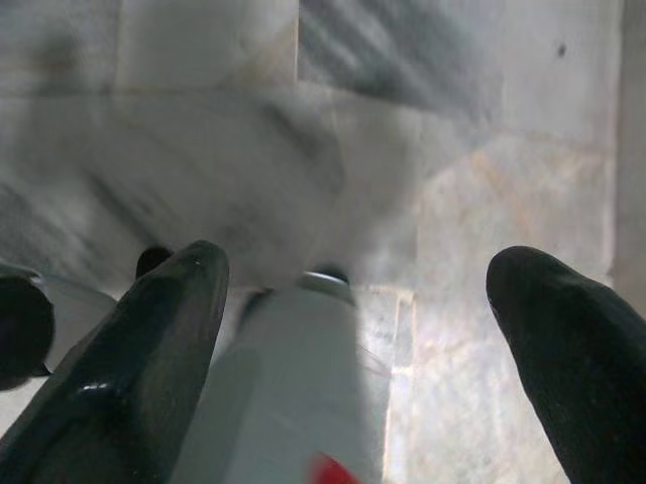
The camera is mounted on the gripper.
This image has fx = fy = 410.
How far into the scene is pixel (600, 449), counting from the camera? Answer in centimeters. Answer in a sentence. Pixel (600, 449) has a depth from the camera of 6.4 cm.
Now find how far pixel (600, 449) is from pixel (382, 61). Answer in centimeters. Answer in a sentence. Measured in 3D, the distance from pixel (382, 61) to pixel (600, 449) is 65.8 cm.
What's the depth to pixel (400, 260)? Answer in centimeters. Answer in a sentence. The camera depth at pixel (400, 260) is 63.8 cm.
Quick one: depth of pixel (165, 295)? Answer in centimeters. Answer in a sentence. Relative to the camera, pixel (165, 295) sits at a depth of 7.0 cm.
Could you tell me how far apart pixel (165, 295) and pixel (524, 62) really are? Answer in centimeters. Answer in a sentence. The actual distance between pixel (165, 295) and pixel (524, 62) is close to 72.5 cm.
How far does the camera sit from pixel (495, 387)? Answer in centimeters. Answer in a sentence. Pixel (495, 387) is at a depth of 63.8 cm.
